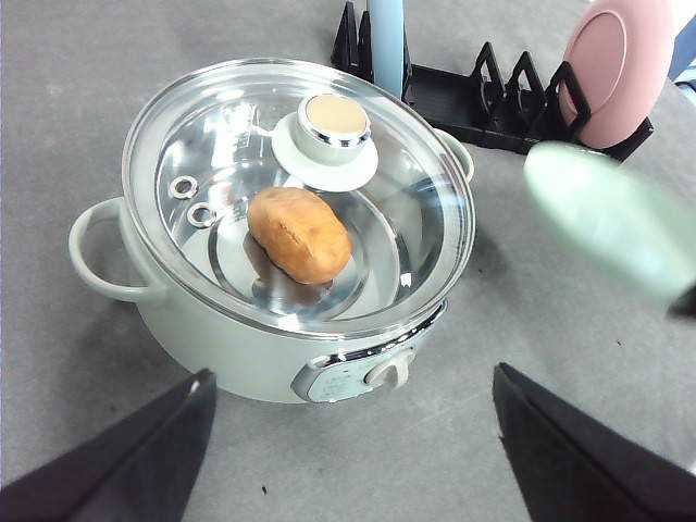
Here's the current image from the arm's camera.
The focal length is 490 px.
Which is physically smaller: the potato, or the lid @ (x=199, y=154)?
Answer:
The potato.
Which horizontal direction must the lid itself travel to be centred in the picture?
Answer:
Right.
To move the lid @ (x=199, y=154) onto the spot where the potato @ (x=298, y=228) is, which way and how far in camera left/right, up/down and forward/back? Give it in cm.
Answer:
Right by 7.8 cm / down by 5.8 cm / back by 1.3 cm.
